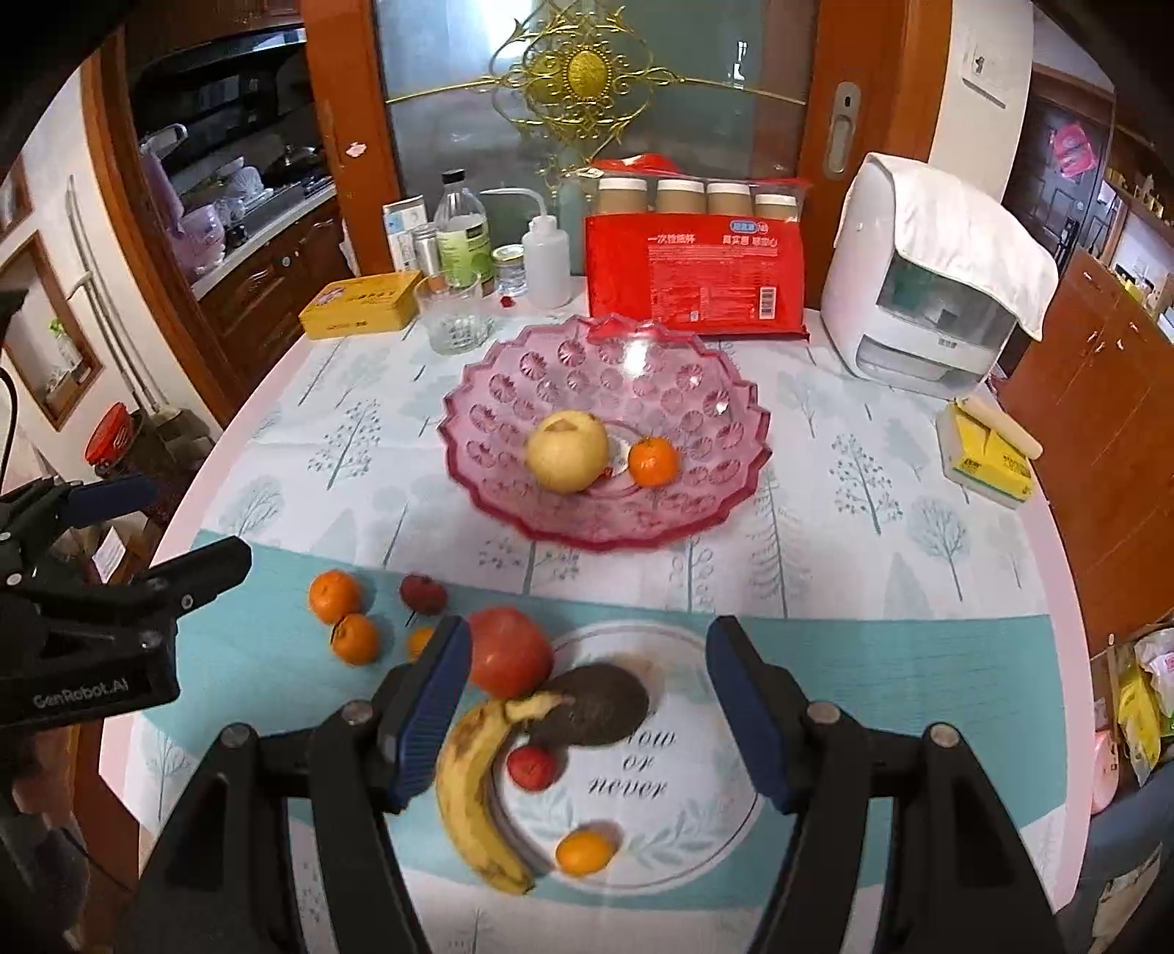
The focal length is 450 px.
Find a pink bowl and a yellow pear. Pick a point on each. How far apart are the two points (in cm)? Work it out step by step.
Pink bowl: at (646, 379), depth ≈ 44.7 cm
Yellow pear: at (569, 452), depth ≈ 35.2 cm
Gap in the image plane ≈ 11.6 cm
Depth gap = 44.7 - 35.2 = 9.5 cm
Total distance = √(gap in the image plane² + depth gap²) = √(11.6² + 9.5²) = 15.0 cm
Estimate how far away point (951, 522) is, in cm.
37.4
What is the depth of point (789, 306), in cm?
49.0
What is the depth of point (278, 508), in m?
0.391
